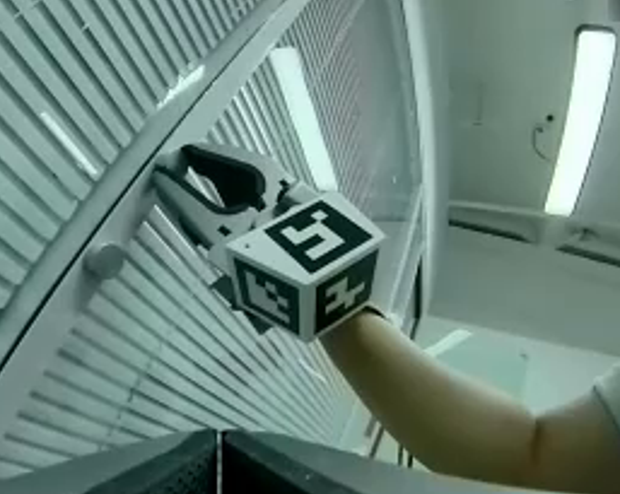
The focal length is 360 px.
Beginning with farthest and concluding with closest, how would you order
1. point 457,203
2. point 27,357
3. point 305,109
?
1. point 457,203
2. point 305,109
3. point 27,357

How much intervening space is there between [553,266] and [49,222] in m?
3.891

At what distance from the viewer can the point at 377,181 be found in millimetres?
1143

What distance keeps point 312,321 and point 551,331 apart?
3.334 metres

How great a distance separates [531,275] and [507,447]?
3444mm

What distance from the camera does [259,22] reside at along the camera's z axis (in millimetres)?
446

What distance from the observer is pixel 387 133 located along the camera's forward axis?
1.186 meters

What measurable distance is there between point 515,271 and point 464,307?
2.185 feet

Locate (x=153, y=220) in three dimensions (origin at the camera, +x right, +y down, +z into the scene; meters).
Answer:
(-0.162, -0.029, 0.355)

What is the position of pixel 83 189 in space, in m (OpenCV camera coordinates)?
(-0.198, -0.054, 0.278)

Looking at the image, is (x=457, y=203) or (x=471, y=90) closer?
(x=471, y=90)

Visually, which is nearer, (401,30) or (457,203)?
(401,30)

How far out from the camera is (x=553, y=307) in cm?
297.0

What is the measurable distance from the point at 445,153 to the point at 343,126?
202.7 centimetres

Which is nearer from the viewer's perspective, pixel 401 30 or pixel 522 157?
pixel 401 30

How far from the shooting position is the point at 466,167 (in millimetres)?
3212

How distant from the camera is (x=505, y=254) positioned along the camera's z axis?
336.8 cm

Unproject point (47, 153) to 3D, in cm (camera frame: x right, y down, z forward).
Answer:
(-21.1, -8.1, 24.3)

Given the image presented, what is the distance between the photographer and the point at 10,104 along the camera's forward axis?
208mm

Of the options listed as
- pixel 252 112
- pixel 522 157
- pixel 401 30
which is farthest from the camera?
pixel 522 157

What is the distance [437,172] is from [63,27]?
2.337m

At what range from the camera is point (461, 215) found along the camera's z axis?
3617 mm

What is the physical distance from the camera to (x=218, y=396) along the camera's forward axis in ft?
1.678
